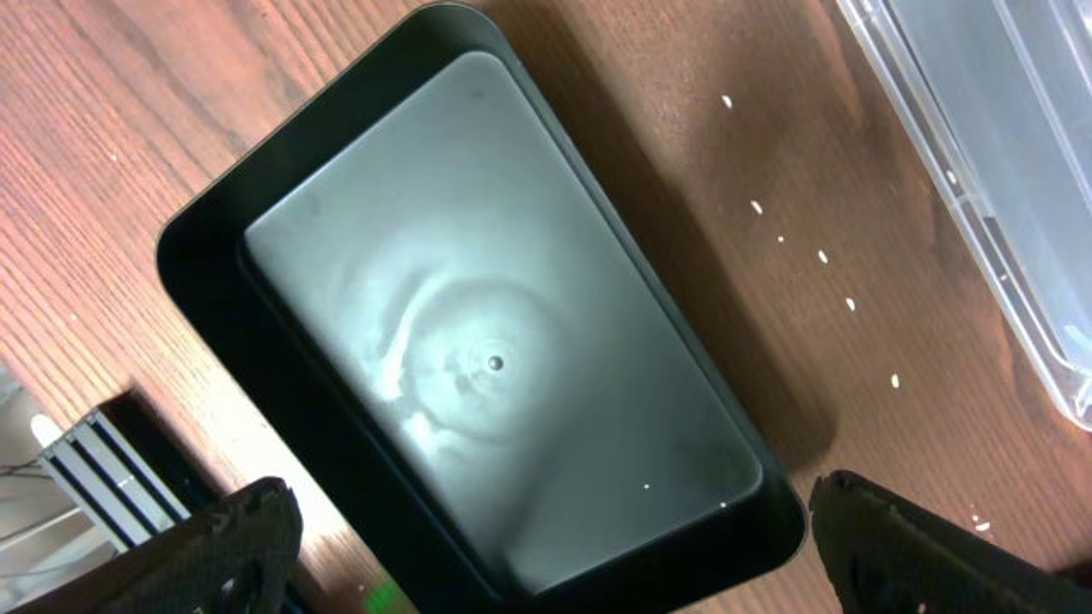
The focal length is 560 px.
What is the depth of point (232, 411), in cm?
30.8
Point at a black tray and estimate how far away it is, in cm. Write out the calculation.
Position in the image: (412, 282)
Edges: (310, 472), (644, 258)
Apparent size = √((644 - 310)² + (472 - 258)²) = 397 px
Actual size ≈ 18.6 cm
Depth = focal length × actual size / apparent size = 560 × 18.6 / 397 = 26.2 cm
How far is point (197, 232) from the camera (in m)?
0.252
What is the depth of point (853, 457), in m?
0.265
